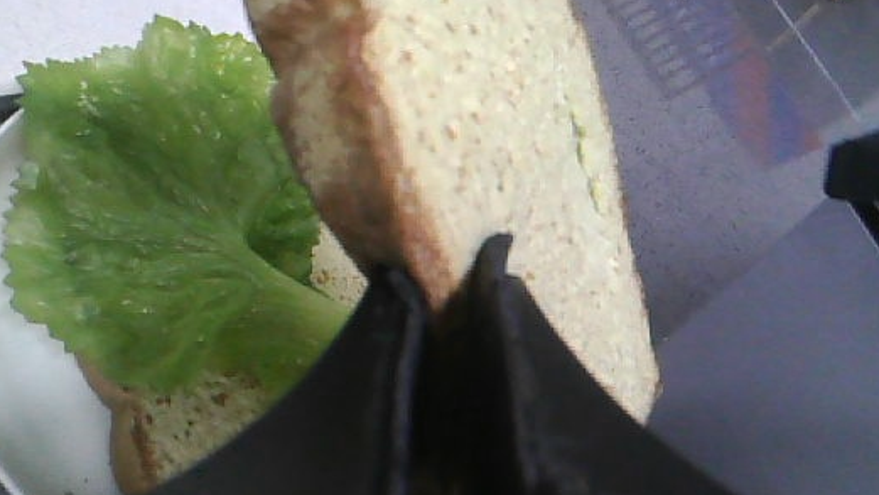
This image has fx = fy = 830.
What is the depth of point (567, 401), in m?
0.08
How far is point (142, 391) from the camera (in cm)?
23.8
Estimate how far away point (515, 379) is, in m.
0.09
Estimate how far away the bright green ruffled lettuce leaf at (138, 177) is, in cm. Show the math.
Actual size: about 10.6 cm
Opposite edges: (98, 53), (200, 371)
Size in the image = sqrt((200 - 98)^2 + (371 - 53)^2) = 334 px
Depth = focal length * actual size / size in the image = 830 * 10.6 / 334 = 26.3 cm
